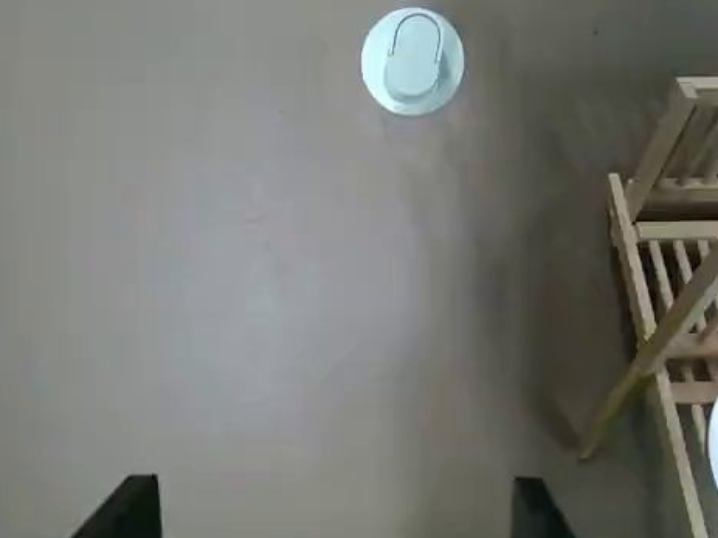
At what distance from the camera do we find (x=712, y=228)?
541mm

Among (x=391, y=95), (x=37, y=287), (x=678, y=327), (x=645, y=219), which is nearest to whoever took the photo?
(x=391, y=95)

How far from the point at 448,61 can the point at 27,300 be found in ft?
1.67

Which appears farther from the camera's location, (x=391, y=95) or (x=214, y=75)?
(x=214, y=75)

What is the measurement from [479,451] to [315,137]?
0.37m

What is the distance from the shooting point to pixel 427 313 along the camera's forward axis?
2.014ft

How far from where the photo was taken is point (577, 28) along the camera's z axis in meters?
0.55

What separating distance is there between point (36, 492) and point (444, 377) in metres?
0.48

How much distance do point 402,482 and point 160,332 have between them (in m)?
0.31

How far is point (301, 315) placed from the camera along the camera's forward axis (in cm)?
61.9

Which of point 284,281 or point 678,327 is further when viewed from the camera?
point 284,281

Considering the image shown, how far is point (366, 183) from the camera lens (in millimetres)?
590

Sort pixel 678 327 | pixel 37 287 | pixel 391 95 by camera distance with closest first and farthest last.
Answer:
pixel 391 95 → pixel 678 327 → pixel 37 287

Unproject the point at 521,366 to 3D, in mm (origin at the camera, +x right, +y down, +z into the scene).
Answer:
(170, 102, 621)

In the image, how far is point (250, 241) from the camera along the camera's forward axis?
0.61 m

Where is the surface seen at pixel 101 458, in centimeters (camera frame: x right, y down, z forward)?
(-28.4, 21.0, 66.1)

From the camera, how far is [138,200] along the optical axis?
60.2cm

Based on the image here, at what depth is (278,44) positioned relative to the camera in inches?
22.33

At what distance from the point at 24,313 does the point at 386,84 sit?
0.49 meters

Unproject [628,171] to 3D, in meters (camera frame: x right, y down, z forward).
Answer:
(0.261, -0.094, 0.577)

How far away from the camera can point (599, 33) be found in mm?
554

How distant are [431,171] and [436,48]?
0.26 metres

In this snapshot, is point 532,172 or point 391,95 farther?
point 532,172
